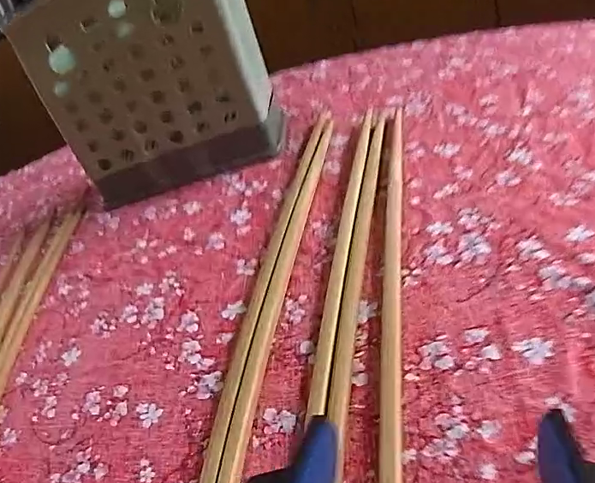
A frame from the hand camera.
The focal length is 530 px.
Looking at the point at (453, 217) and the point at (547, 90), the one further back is the point at (547, 90).
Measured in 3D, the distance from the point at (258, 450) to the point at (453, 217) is 13 cm.
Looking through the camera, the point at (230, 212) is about 29 cm away.
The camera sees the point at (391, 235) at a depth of 22 cm.
